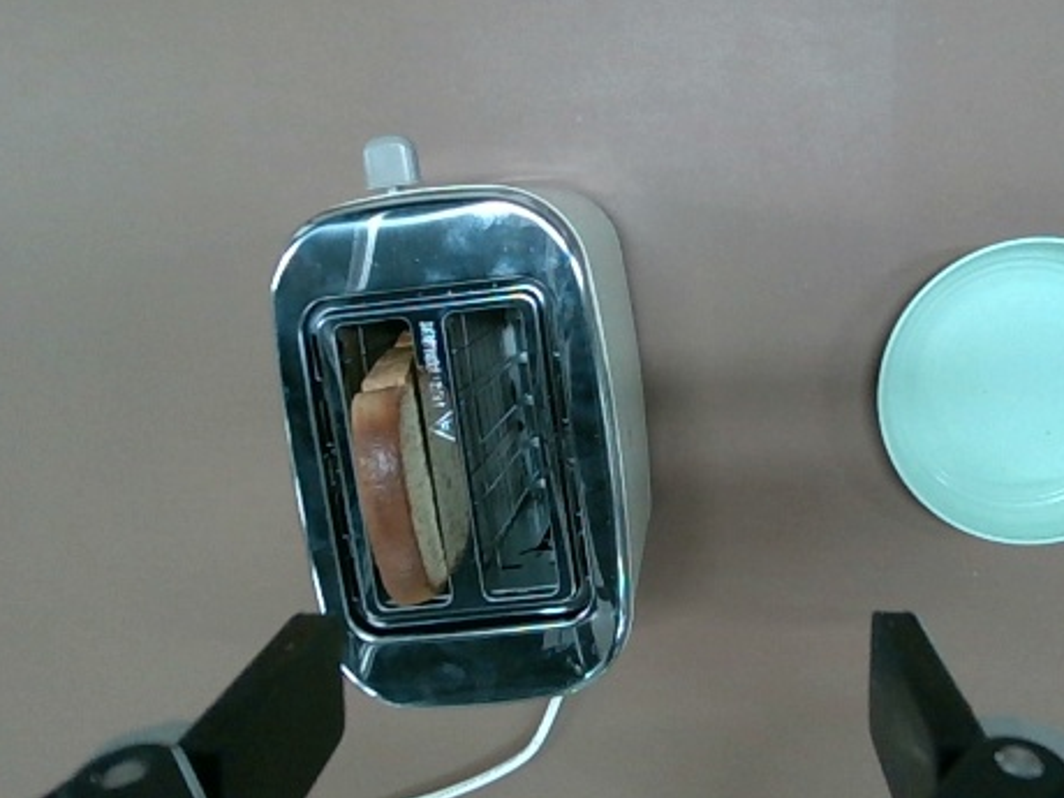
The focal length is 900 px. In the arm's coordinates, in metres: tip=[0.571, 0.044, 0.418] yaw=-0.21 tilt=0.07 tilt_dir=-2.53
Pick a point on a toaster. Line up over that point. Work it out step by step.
Toaster: pixel (463, 433)
Going straight down, the gripper lands at: (682, 296)
Gap right in the image ≈ -0.100 m
Gap up in the image ≈ -0.041 m
Image right, in the arm's axes = (cos(yaw), sin(yaw)) = (cos(-0.21), sin(-0.21)) = (0.978, -0.208)
Image up, in the arm's axes = (-sin(yaw), cos(yaw)) = (0.208, 0.978)
Move = gap right * image right + gap up * image up = -0.100 * (0.978, -0.208) + (-0.041) * (0.208, 0.978) = (-0.106, -0.019) m
Goal = tip + move = (0.571, 0.044) + (-0.106, -0.019) = (0.465, 0.025) m
Length of the move = sqrt((-0.106)^2 + (-0.019)^2) = 0.108 m
Lined up before moving (within 0.02 m)? 0.108 >= 0.02, so no
